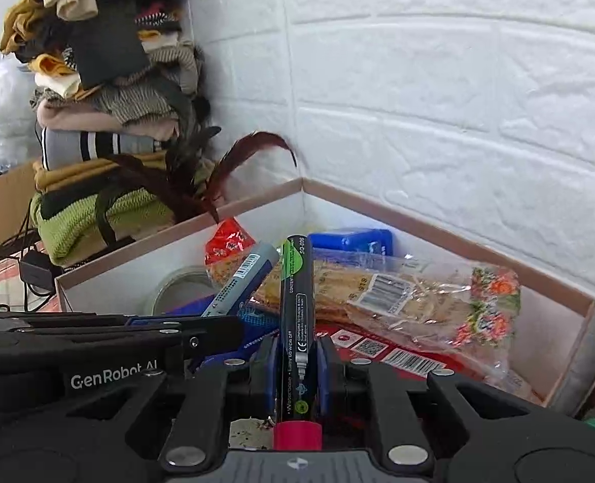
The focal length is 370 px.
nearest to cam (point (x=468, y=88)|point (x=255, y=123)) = Point (x=468, y=88)
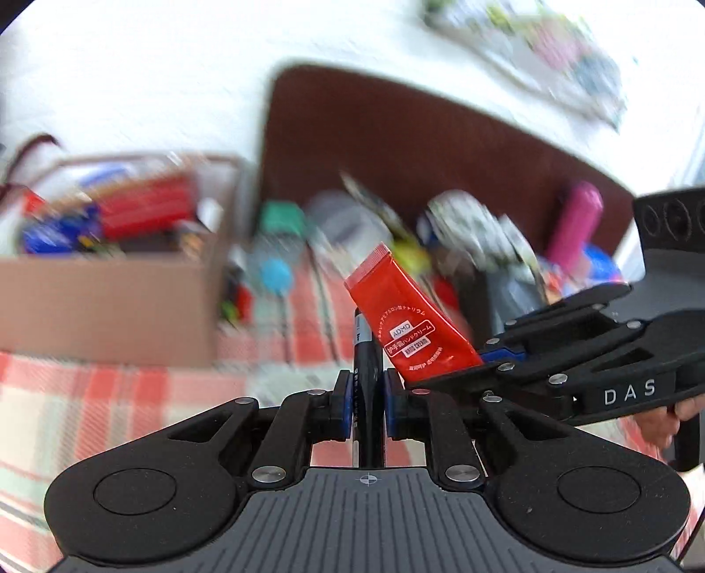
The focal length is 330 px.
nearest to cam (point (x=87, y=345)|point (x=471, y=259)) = Point (x=87, y=345)
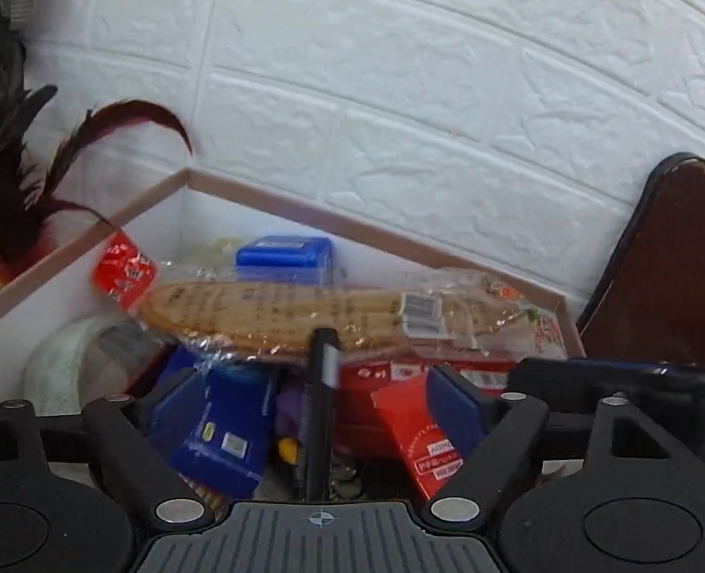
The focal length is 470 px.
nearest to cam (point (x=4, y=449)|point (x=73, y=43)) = Point (x=4, y=449)
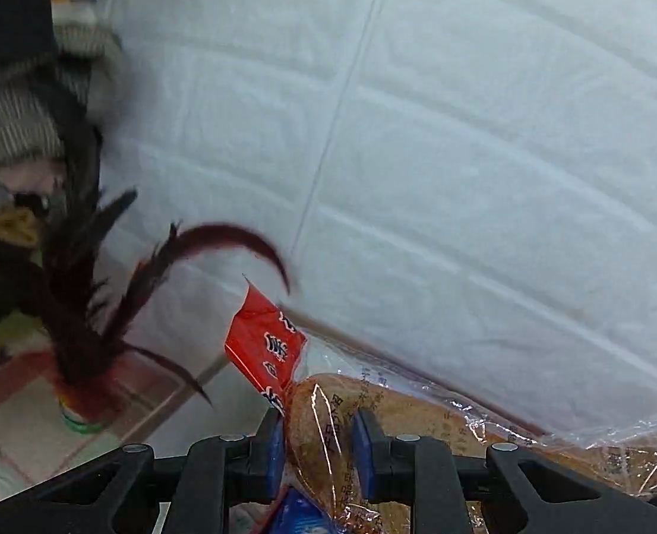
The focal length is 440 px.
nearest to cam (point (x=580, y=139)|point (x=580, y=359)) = Point (x=580, y=139)
